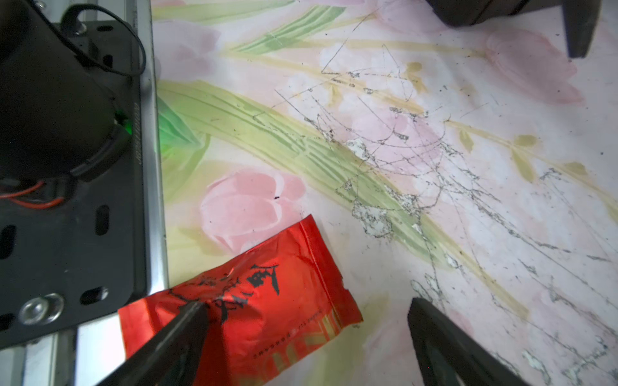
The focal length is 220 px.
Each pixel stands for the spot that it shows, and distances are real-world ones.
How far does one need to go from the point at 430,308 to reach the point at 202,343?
0.094 meters

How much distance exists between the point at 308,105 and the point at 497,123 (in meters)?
0.170

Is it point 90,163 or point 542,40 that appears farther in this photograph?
point 542,40

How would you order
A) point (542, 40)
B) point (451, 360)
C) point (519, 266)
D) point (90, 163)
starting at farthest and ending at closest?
point (542, 40), point (519, 266), point (90, 163), point (451, 360)

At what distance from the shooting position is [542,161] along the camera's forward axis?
0.182 m

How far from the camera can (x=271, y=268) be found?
0.108 meters

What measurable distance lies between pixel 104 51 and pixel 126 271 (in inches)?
5.84

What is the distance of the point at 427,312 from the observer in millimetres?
83

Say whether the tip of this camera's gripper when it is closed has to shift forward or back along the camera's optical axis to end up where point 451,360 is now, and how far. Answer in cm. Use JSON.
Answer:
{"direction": "back", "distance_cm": 2.5}

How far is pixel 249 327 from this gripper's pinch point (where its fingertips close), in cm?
2.6

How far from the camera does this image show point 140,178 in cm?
13.1

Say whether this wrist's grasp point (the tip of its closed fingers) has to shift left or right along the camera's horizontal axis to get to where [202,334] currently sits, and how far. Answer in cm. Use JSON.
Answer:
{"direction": "left", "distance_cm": 4.4}

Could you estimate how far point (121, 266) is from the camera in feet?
0.350

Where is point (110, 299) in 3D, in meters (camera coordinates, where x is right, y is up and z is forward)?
(-0.092, -0.049, 0.101)

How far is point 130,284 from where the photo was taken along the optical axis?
0.105m

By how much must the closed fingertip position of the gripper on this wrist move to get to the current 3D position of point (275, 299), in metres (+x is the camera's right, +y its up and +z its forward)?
(-0.015, 0.002, 0.007)

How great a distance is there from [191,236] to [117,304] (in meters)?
0.041

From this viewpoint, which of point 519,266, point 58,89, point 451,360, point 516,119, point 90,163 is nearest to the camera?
point 451,360

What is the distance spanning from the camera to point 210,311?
0.093 m

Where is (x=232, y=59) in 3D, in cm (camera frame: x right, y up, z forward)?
(-6.2, 10.2, 18.2)

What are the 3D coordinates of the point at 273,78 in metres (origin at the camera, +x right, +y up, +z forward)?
(-0.027, 0.085, 0.180)

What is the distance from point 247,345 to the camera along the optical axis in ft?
0.306

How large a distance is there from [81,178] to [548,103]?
37.8 centimetres

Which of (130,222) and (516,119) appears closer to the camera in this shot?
(130,222)

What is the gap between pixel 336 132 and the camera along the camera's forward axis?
16.7cm

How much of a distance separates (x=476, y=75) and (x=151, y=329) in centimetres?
30.8
